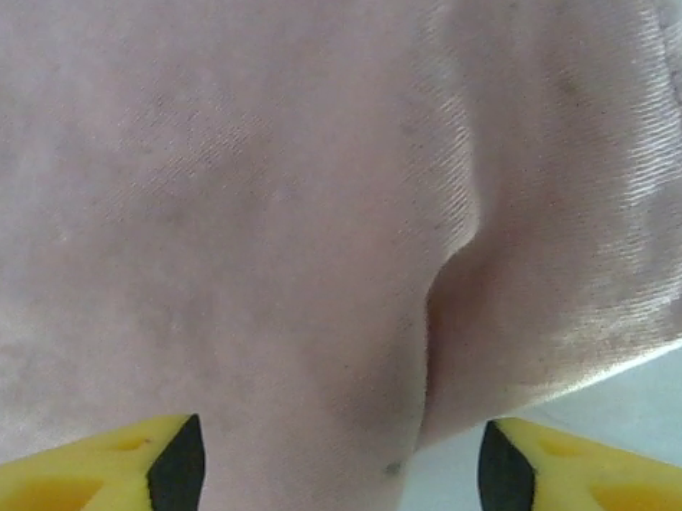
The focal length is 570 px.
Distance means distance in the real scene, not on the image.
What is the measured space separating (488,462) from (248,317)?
2.21 inches

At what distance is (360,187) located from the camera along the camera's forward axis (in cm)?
10.7

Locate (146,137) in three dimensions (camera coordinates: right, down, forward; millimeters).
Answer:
(-39, -23, 111)

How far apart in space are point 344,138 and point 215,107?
0.026 metres

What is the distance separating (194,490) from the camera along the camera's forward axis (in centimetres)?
9.2

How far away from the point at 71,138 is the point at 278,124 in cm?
4.3

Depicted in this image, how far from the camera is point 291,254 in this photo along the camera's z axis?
0.115 m

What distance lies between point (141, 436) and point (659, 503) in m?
0.069

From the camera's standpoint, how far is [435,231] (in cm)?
10.5

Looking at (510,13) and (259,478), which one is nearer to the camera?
(510,13)

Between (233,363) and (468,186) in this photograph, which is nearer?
(468,186)

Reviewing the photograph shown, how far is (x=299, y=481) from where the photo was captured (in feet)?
0.414

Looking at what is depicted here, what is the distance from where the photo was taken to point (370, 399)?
117 millimetres

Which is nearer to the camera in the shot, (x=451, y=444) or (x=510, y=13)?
(x=510, y=13)

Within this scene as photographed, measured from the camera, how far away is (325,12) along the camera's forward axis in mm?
100

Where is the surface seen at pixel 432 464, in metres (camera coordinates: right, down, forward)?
(0.021, 0.047, 0.129)

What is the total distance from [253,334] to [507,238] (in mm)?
56

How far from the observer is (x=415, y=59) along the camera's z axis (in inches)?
3.87

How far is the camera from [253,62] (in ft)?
0.341

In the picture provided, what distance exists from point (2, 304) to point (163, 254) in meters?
0.039

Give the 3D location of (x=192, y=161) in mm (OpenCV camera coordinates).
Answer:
(-29, -18, 111)
